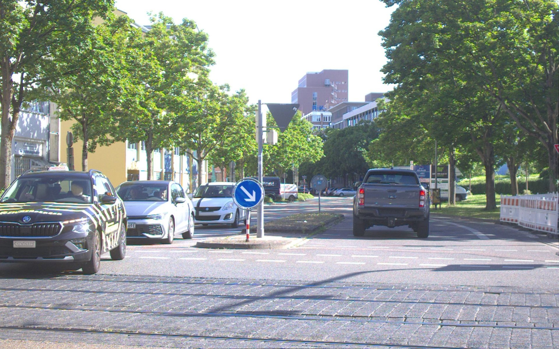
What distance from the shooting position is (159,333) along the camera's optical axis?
29.2ft

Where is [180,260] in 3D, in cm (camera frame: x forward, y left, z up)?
(1741, 169, -155)

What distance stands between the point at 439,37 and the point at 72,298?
29.7 metres

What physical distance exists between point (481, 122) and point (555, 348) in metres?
45.2

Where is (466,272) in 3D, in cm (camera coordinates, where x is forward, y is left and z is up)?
(1578, -299, -159)

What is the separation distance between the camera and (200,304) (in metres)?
10.9

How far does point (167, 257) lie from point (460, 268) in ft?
17.1

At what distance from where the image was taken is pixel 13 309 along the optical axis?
34.6 feet

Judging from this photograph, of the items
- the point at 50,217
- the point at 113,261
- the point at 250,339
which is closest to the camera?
the point at 250,339

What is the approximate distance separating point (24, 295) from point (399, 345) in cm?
524

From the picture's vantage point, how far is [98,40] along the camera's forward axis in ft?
114

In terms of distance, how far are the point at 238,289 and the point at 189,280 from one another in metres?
1.59

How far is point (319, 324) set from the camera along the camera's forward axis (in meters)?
9.64

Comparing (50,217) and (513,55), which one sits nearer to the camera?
(50,217)

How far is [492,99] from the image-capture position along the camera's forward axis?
157 feet

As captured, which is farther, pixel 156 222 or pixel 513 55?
pixel 513 55

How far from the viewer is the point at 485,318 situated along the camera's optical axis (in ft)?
32.8

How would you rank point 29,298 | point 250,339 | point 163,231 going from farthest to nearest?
point 163,231 > point 29,298 > point 250,339

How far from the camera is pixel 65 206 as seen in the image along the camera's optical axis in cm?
1451

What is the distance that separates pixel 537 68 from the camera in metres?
42.2

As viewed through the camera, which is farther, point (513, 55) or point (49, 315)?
point (513, 55)

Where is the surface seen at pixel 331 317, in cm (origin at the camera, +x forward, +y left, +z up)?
(1007, -54, -147)

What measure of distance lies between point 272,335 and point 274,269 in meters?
7.05
